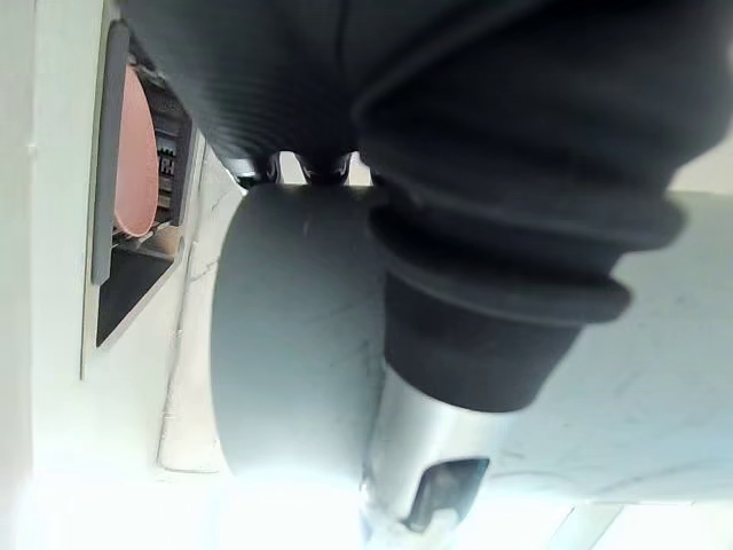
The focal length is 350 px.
The straight-line distance between the surface at (x=394, y=339) and the surface at (x=427, y=462) is 0.03 m.
Straight-line distance, the surface at (x=695, y=401) to the surface at (x=245, y=204): 0.13 m.
Of the surface at (x=668, y=490) and the surface at (x=427, y=462), the one with the larger depth is the surface at (x=668, y=490).
From the surface at (x=360, y=23) to the surface at (x=668, y=490) it is 0.13 m.
The z-distance from the camera to the surface at (x=293, y=383) is 0.09 m.
